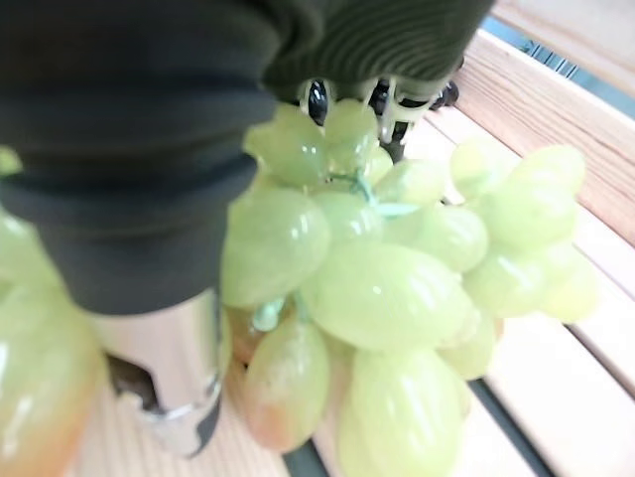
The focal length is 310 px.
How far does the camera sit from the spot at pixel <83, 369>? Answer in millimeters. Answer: 81 millimeters
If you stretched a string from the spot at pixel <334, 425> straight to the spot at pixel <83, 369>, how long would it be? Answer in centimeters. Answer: 7.9 centimeters
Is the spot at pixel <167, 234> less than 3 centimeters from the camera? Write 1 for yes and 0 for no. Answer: 0
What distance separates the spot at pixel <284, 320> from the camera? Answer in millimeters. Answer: 99 millimeters
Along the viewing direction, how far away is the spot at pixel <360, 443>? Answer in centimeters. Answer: 9.1 centimeters
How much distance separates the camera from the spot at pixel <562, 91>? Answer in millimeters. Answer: 213 millimeters
